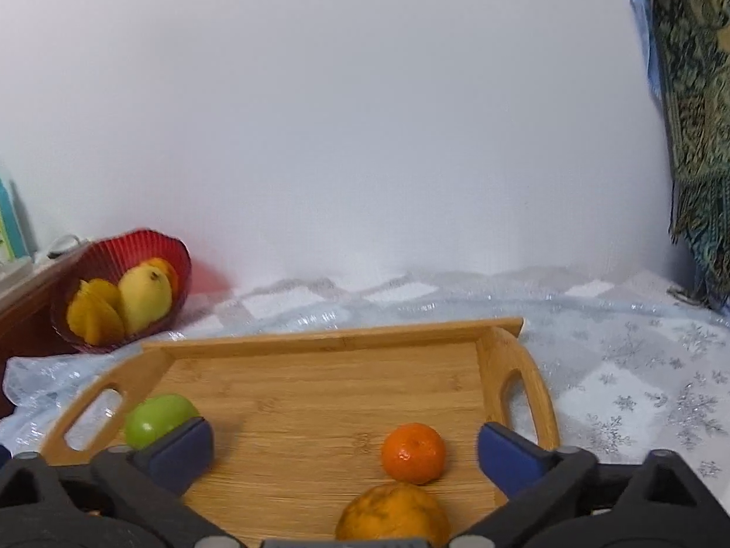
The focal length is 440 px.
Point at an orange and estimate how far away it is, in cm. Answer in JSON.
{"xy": [415, 449], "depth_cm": 23.3}
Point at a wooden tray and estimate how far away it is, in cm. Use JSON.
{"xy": [300, 413], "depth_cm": 32.3}
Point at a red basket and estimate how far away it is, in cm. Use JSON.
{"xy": [106, 259], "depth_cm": 62.0}
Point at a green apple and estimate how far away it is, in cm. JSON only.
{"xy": [164, 413], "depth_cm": 26.1}
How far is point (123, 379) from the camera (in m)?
0.371
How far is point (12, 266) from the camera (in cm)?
52.9
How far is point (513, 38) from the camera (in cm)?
45.4
